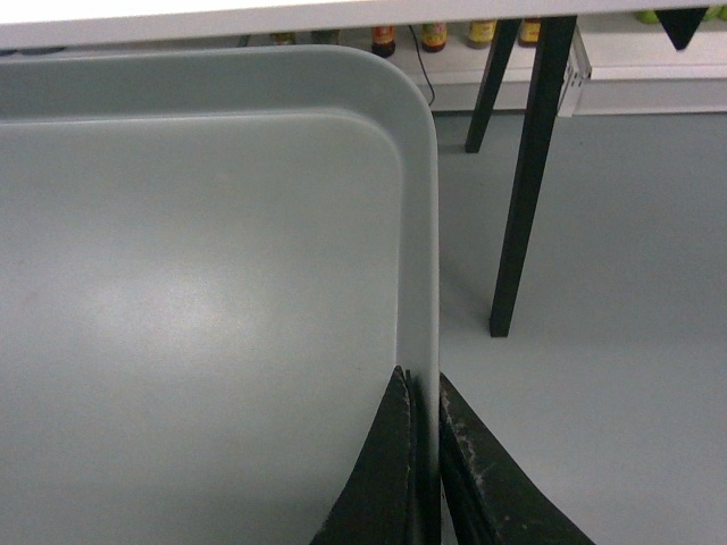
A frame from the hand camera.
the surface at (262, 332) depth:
11.2 cm
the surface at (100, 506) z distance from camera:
10.0 cm
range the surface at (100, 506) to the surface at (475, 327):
95.0 cm
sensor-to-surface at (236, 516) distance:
9.7 cm
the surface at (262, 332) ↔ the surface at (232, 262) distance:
2.2 cm
